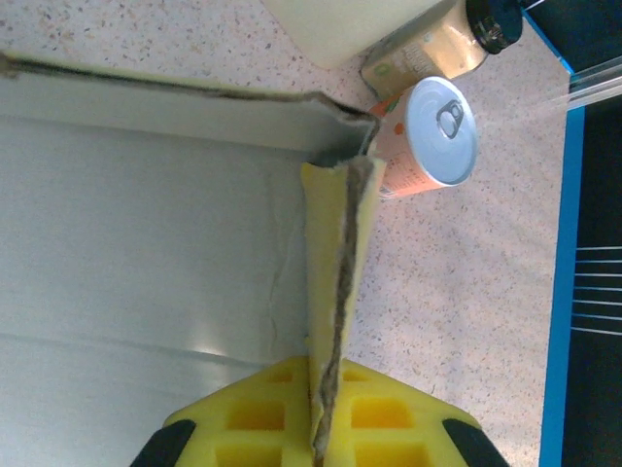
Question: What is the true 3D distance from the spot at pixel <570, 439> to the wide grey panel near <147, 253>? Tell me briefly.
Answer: They're about 54.8 cm apart.

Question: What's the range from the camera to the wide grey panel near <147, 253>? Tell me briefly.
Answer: Roughly 18.0 cm.

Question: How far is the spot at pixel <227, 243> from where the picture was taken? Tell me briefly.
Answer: Depth: 18.3 cm.

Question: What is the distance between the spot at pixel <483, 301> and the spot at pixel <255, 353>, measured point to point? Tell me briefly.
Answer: Roughly 27.3 cm in a straight line.

